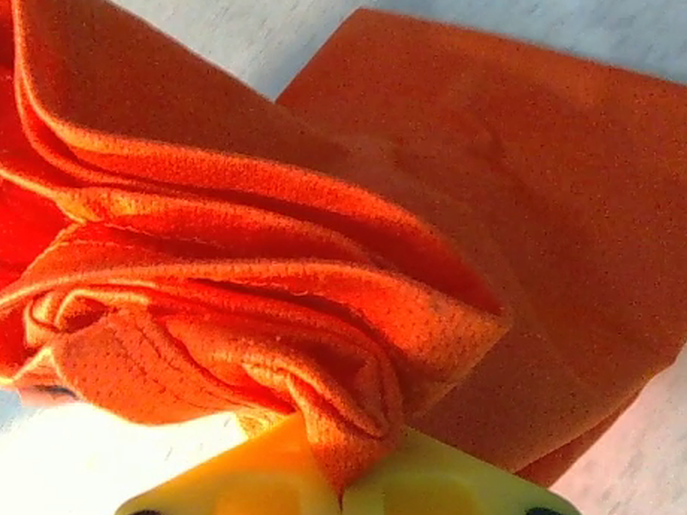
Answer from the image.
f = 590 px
<question>which of the surface at (562, 150) and the surface at (360, 390) does the camera see from farther away
A. the surface at (360, 390)
B. the surface at (562, 150)</question>
<answer>B</answer>
<question>The surface at (221, 436) — depth?
A. 50.2 inches
B. 10.6 inches
C. 23.0 inches
D. 109.3 inches</question>
<answer>B</answer>
<question>In terms of distance from the camera, by what margin does the surface at (260, 82) exceed the surface at (657, 103)?
A. 16.7 inches
B. 8.7 inches
C. 32.2 inches
D. 4.5 inches</question>
<answer>D</answer>
<question>distance the surface at (260, 82) and the surface at (244, 14)
A. 5.4 inches
B. 11.1 inches
C. 2.6 inches</question>
<answer>C</answer>
<question>From this vantage point, how far off is the surface at (126, 267)?
A. 1.1 inches
B. 1.9 inches
C. 3.1 inches</question>
<answer>C</answer>
<question>the surface at (244, 14) further than 6.3 inches from cam
A. Yes
B. No</question>
<answer>A</answer>
